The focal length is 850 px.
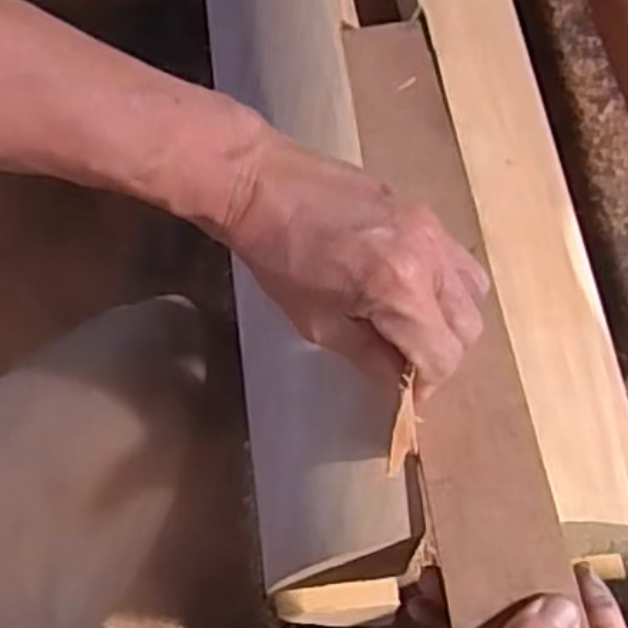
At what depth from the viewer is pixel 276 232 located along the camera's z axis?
0.358 meters

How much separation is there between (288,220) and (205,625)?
47.8cm

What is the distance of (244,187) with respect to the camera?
1.178 ft

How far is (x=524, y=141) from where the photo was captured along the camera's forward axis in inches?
20.68

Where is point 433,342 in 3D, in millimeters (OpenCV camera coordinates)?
(50, 12, 359)

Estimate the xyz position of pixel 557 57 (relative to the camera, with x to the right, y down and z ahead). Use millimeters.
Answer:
(294, -310, 1038)

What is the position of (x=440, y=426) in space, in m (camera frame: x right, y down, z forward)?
(0.061, 0.055, 0.414)

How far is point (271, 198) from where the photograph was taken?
1.178 feet

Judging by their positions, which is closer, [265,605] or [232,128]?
[232,128]

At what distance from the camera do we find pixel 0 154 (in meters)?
0.330

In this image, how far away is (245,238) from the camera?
1.188 ft

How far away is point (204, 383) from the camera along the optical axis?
52.8cm

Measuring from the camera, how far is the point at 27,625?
468 millimetres

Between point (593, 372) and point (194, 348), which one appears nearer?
point (593, 372)

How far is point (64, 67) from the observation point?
329 millimetres

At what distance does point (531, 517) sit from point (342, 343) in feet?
0.381

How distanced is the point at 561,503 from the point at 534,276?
0.424 ft

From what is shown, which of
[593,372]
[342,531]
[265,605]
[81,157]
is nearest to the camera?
[81,157]

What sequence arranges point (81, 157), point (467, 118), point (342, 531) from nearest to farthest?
1. point (81, 157)
2. point (342, 531)
3. point (467, 118)

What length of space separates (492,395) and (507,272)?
77 millimetres

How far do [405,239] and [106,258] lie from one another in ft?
1.927

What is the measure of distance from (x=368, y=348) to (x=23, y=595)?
0.813 feet

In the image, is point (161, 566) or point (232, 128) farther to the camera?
point (161, 566)
